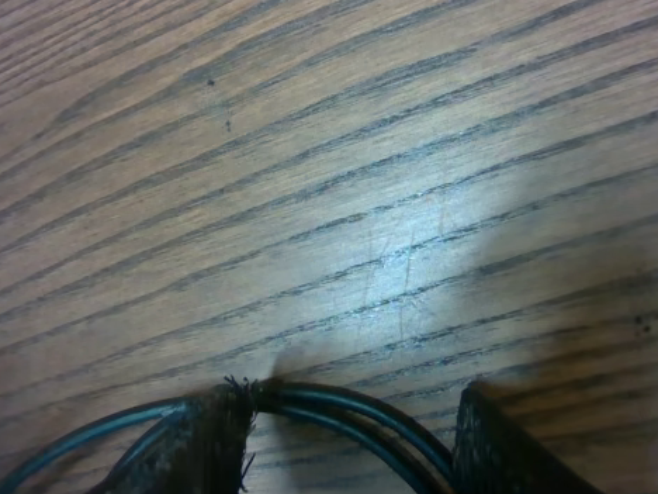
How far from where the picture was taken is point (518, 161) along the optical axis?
0.095 meters

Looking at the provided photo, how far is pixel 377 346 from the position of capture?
10.3cm

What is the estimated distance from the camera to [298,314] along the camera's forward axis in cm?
11.0

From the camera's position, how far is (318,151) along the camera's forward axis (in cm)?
11.0

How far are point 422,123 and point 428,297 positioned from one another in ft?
0.129

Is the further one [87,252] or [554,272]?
[87,252]

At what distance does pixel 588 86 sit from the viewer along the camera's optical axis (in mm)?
91

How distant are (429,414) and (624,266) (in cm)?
5.1

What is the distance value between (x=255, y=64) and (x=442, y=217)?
0.062 m

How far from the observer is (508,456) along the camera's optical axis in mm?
65

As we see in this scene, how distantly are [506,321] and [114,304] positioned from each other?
0.332 ft

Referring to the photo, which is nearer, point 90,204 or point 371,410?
point 371,410

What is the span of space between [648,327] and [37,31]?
0.180 m

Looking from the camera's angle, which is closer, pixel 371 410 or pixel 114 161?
pixel 371 410

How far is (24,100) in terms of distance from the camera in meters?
0.141

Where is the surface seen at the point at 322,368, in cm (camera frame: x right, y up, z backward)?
(-0.1, -2.8, -10.7)

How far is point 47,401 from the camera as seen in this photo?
0.134 meters

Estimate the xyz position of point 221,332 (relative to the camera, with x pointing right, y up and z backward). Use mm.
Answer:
(-27, -22, -116)

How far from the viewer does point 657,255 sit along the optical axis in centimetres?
8.6

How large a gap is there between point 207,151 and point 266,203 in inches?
0.88

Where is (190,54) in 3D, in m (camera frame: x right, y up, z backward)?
(-0.037, 0.051, -0.123)
